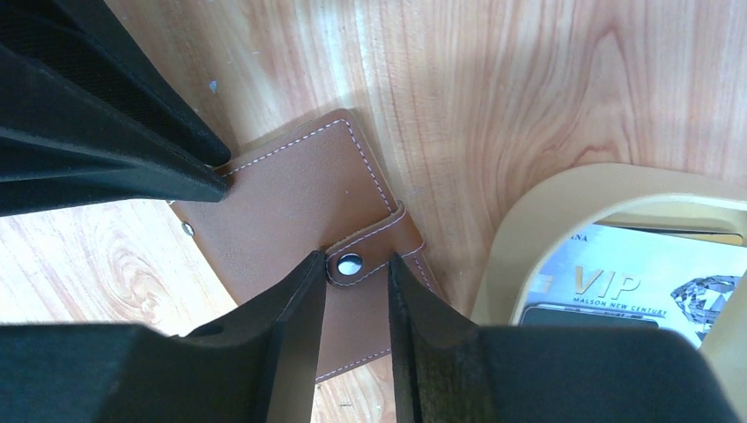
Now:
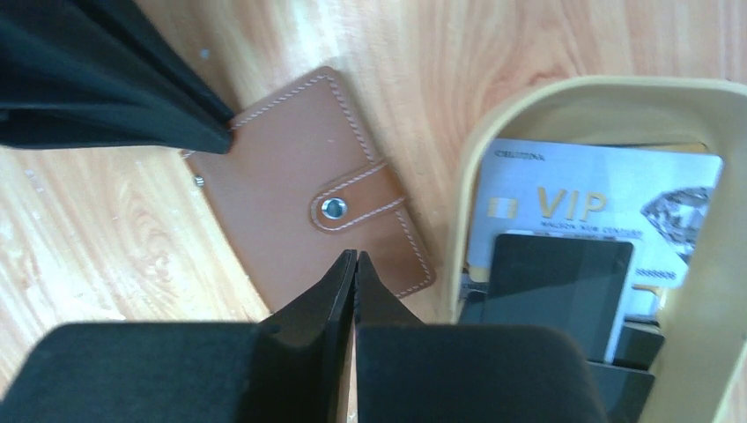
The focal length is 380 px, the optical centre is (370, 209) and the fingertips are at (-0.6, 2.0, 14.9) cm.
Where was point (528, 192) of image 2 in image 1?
[565, 270]
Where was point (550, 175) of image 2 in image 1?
[590, 256]
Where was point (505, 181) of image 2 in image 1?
[546, 258]
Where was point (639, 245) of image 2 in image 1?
[663, 323]
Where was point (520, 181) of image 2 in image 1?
[560, 259]
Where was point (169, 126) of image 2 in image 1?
[157, 182]
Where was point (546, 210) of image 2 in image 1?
[580, 287]
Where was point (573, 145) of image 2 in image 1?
[619, 229]
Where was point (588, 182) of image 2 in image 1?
[626, 264]
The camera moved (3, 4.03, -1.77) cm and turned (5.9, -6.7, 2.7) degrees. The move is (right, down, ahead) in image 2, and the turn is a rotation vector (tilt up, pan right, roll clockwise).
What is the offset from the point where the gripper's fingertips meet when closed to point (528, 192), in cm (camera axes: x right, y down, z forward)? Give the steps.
Match in image 1: (565, 270)
Lens distortion: small
Without the rotation = (565, 270) rotated by (-5.9, 6.7, -2.7) degrees = (634, 306)
Shift in y = 306 - 192 = 114 px
Pixels from centre = 306 - 209 = 97 px
Depth = (focal length × move down - pixels from centre × move ahead) / shift = (380 × 4.03 - 97 × (-1.77)) / 114 = (1531.4 - (-171.69)) / 114 = 1703.09 / 114 = 14.9 cm
Right of the camera = (x - centre x) × depth / focal length = (528 - 370) × 14.9 / 380 = 6.2 cm
Down from the camera = (y - centre y) × depth / focal length = (192 - 209) × 14.9 / 380 = -0.7 cm
Offset = (right, down, depth) - fingertips = (6.2, -0.7, 14.9) - (-0.6, 2.0, 14.9) = (6.8, -2.7, 0.0) cm
Between the fingers? no
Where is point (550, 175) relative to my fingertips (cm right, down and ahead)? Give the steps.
Match in image 1: (590, 256)
Lens distortion: small
Without the rotation = (590, 256) rotated by (-5.9, 6.7, -2.7) degrees = (662, 289)
Shift in y = 289 - 175 = 114 px
Pixels from centre = 289 - 209 = 80 px
Depth = (focal length × move down - pixels from centre × move ahead) / shift = (380 × 4.03 - 80 × (-1.77)) / 114 = (1531.4 - (-141.6)) / 114 = 1673 / 114 = 14.7 cm
Right of the camera = (x - centre x) × depth / focal length = (550 - 370) × 14.7 / 380 = 7.0 cm
Down from the camera = (y - centre y) × depth / focal length = (175 - 209) × 14.7 / 380 = -1.3 cm
Offset = (right, down, depth) - fingertips = (7.0, -1.3, 14.7) - (-0.6, 2.0, 14.9) = (7.6, -3.3, -0.2) cm
Between the fingers? no
